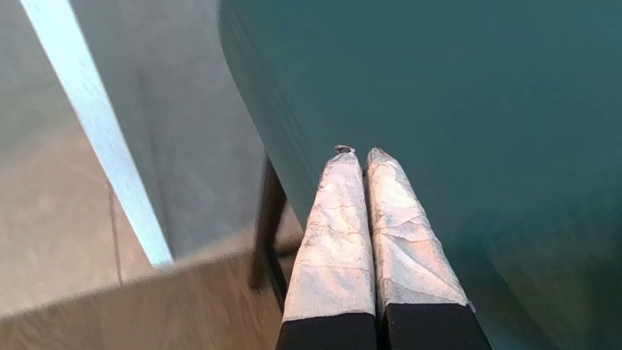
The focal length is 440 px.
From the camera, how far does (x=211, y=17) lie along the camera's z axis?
137.0 centimetres

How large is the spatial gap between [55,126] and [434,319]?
1182mm

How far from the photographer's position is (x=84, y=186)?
0.957 metres

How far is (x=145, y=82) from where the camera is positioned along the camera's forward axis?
117.3cm

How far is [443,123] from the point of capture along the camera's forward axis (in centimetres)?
26.2

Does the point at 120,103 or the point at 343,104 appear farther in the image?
the point at 120,103

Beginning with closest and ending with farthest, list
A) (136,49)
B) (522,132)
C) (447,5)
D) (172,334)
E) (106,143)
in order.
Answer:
(522,132), (447,5), (106,143), (172,334), (136,49)

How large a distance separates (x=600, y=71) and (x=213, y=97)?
0.973m

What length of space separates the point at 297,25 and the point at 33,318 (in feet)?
2.458

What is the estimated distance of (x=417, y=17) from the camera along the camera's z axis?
1.068 ft

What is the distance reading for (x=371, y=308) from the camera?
80 mm

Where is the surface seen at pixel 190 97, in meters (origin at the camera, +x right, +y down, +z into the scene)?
(-0.309, -0.201, 1.145)

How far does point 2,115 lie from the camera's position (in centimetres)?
107.6

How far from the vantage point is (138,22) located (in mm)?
1340

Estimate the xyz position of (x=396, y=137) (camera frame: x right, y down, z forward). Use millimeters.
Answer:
(51, -22, 255)

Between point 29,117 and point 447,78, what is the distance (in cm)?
110.5

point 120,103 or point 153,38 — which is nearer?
point 120,103

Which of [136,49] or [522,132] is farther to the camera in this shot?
[136,49]

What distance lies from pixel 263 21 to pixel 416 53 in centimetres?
11.2

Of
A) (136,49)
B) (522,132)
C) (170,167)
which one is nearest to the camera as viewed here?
(522,132)

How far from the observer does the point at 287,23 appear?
317 millimetres

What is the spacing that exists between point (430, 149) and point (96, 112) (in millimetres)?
463

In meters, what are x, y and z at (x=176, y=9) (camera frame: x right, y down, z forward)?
(-0.417, -0.520, 1.393)
